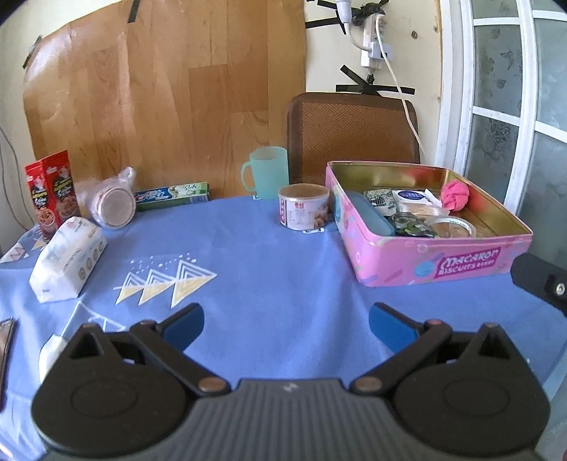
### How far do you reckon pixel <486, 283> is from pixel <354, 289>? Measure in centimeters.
~20.1 centimeters.

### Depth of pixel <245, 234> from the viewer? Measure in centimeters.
~41.2 centimeters.

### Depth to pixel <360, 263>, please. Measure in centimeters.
~30.1 centimeters.

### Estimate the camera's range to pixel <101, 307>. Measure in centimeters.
~26.2 centimeters.

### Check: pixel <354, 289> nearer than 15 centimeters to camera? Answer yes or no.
No.

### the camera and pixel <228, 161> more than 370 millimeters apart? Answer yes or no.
Yes.

